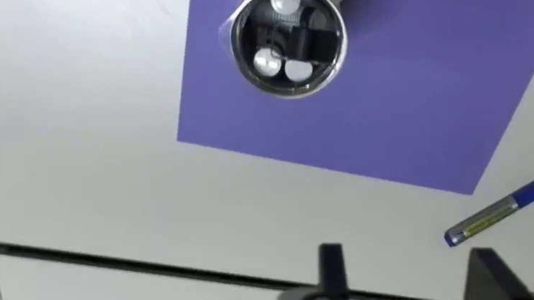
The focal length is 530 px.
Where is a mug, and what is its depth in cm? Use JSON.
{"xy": [283, 29], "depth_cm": 40.3}
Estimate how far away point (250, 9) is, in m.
0.37
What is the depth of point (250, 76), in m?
0.40
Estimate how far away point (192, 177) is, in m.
0.56
